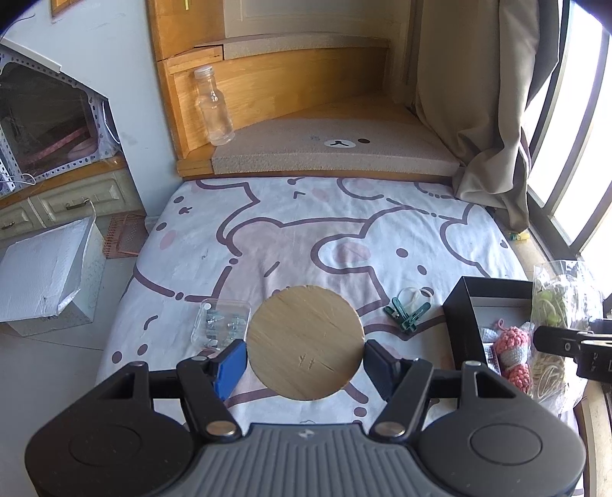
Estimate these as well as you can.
1. Which of these is closer to the viewer: point (492, 405) or point (226, 297)?
a. point (492, 405)
b. point (226, 297)
a.
2. Which of these is closer to the viewer: point (250, 339) or point (500, 124)?
a. point (500, 124)
b. point (250, 339)
b.
3. Which of these is closer to the viewer: point (313, 166) or point (145, 289)?
a. point (313, 166)
b. point (145, 289)
b.
4. Tell me the distance from the camera to point (106, 103).
a. 33in
b. 67in
c. 16in
c.
